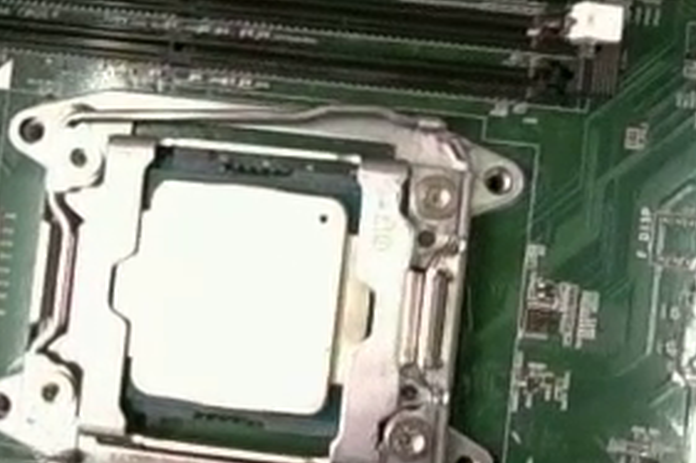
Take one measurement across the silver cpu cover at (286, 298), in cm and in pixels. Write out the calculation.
Real size ≈ 8.3 cm
Opposite edges: (34, 272), (458, 317)
Size in pixels = √((458 − 34)² + (317 − 272)²) = 426 px
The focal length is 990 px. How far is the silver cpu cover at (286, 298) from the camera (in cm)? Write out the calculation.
Depth = focal length × real size / size in pixels = 990 × 8.3 / 426 = 19.3 cm
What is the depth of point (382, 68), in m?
0.193
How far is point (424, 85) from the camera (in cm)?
19.3
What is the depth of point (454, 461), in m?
0.189
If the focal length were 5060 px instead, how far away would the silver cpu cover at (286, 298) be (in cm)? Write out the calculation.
Depth = focal length × real size / size in pixels = 5060 × 8.3 / 426 = 98.6 cm
